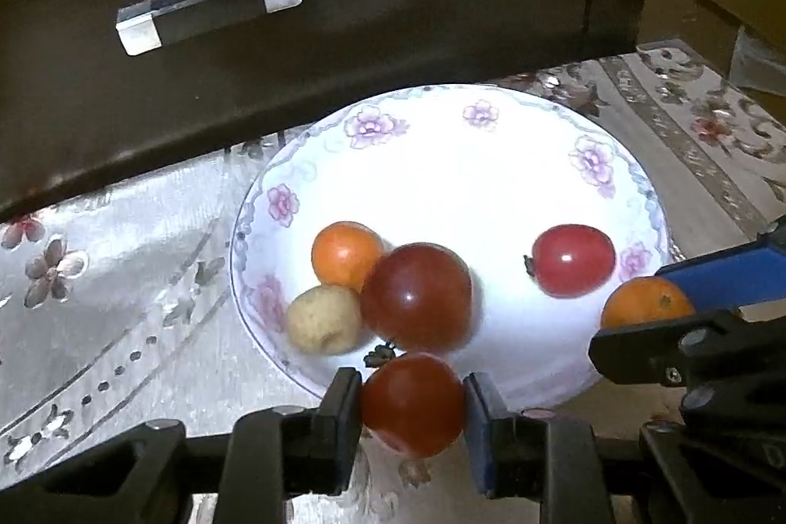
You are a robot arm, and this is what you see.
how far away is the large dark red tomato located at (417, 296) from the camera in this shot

I'd say 19.6 centimeters.

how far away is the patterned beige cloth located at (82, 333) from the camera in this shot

I'd say 24.0 centimeters.

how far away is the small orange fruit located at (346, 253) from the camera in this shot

I'd say 22.1 centimeters.

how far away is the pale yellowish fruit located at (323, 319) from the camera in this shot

I'd say 20.1 centimeters.

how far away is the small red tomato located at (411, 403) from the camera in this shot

I'd say 13.5 centimeters.

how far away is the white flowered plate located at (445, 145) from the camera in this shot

I'd say 28.4 centimeters.

